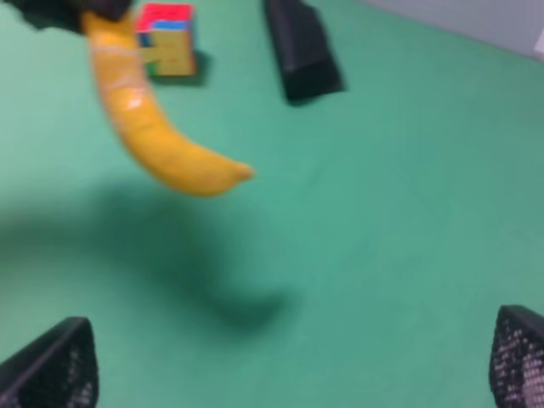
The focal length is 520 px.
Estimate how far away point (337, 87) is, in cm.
56.8
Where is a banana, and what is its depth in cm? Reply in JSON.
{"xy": [145, 127], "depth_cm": 32.7}
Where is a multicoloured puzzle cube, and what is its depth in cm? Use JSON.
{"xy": [167, 38], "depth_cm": 56.2}
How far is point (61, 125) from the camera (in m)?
0.533
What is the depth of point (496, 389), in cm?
12.2
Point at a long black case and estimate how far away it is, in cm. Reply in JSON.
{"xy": [302, 47], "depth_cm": 55.1}
